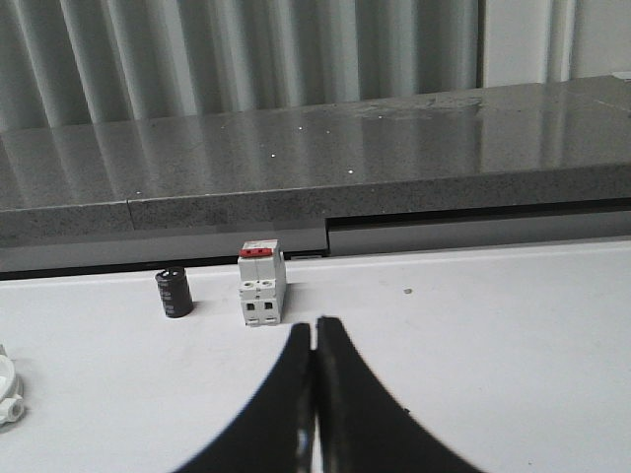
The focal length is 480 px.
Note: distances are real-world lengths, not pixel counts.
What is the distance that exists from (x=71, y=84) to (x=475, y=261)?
0.99 meters

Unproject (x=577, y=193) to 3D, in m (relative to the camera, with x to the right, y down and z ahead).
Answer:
(0.285, -0.034, 0.527)

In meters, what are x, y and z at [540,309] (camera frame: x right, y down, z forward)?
(0.213, 0.079, 0.456)

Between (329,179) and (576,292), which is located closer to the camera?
(576,292)

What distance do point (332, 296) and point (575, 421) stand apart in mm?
247

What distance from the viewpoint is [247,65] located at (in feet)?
3.46

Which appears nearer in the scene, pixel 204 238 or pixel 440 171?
pixel 440 171

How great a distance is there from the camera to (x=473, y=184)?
0.53 meters

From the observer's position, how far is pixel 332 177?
22.56 inches

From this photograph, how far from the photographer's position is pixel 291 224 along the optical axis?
58.3 cm

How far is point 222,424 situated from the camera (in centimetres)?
36.6

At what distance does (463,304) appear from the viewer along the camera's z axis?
47.5cm

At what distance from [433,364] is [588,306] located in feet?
0.55

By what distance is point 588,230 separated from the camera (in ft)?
1.87

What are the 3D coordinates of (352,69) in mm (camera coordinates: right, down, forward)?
(85, -331, 1037)

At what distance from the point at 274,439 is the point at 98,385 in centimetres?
41.2

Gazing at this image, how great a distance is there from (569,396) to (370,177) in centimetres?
29.4

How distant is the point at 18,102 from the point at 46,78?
0.353ft

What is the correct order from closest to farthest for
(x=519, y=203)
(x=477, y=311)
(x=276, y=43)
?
(x=477, y=311) < (x=519, y=203) < (x=276, y=43)

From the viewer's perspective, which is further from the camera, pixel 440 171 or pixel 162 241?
pixel 162 241

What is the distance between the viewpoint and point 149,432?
1.202 feet

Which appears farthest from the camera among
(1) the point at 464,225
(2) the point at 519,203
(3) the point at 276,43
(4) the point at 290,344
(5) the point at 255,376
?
(3) the point at 276,43

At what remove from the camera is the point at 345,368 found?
89mm
